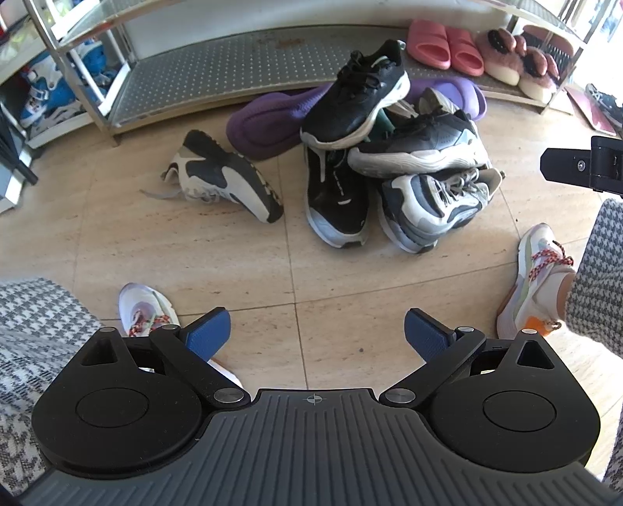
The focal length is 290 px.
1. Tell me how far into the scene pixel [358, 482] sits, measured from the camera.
37 mm
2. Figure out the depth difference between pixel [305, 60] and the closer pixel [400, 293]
132 mm
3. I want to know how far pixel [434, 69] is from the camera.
572 mm
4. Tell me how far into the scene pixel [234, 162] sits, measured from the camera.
415 mm
